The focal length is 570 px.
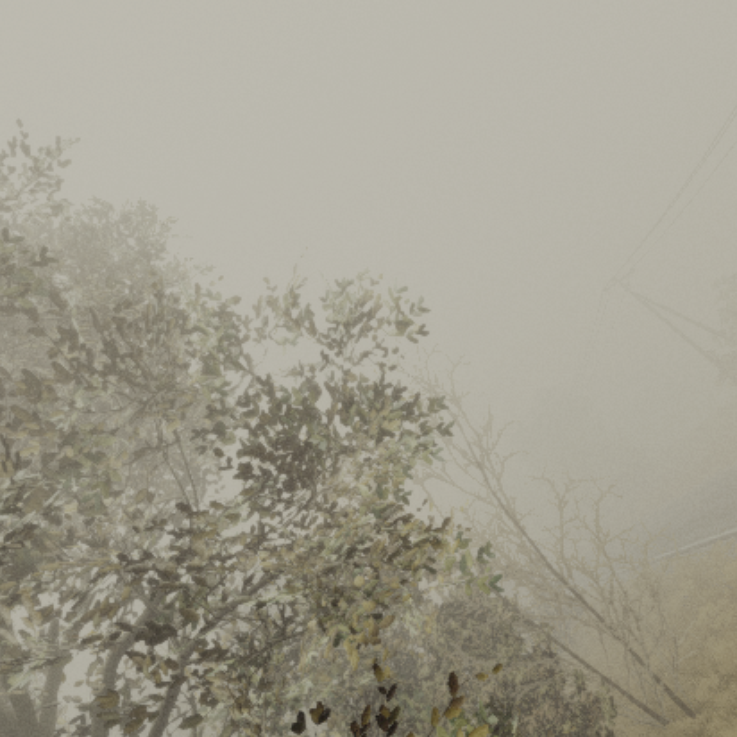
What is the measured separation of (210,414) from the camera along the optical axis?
628 centimetres

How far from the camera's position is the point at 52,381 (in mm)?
5570

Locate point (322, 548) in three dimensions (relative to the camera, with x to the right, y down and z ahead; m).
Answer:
(-0.49, 1.96, 6.31)

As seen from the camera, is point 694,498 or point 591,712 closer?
point 591,712

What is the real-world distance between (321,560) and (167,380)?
2.68m

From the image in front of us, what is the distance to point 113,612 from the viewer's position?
518 cm

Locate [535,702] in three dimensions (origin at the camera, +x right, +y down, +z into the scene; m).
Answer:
(3.47, 6.88, 11.87)

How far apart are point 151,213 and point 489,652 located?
1130 centimetres

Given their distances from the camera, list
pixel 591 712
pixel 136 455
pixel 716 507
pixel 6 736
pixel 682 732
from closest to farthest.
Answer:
pixel 136 455 < pixel 6 736 < pixel 682 732 < pixel 591 712 < pixel 716 507

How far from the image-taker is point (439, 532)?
5650 mm

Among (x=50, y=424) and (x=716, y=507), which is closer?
(x=50, y=424)

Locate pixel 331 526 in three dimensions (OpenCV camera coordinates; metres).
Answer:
(-0.39, 1.72, 6.27)

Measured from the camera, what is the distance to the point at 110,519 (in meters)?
6.61

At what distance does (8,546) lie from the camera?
14.4 feet

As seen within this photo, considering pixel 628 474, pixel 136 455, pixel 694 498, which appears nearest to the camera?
pixel 136 455

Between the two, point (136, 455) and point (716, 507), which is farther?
point (716, 507)

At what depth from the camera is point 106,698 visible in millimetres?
5266

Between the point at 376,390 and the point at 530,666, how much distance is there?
8.43 meters

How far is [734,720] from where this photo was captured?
9873 mm
